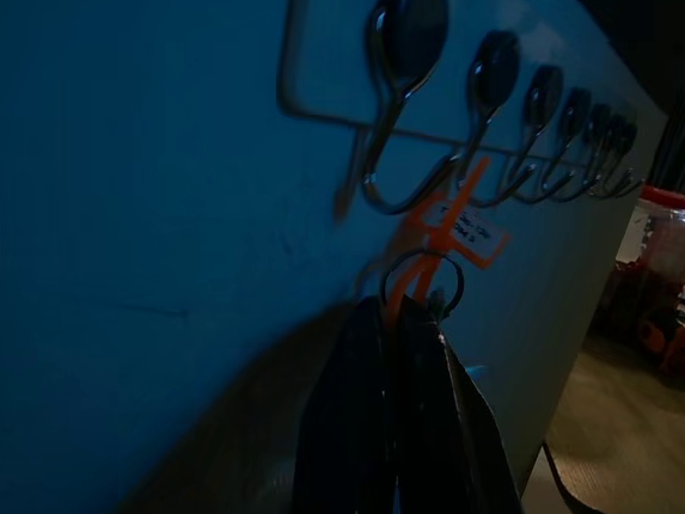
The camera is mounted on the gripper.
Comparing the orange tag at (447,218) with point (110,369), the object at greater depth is the orange tag at (447,218).
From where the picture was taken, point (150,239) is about 7cm away.
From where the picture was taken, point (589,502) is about 40cm away.
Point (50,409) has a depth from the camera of 7cm.
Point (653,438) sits 53cm from the camera.
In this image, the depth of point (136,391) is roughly 8cm.
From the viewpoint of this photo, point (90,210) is 6cm away.
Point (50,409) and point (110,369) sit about 1cm from each other.
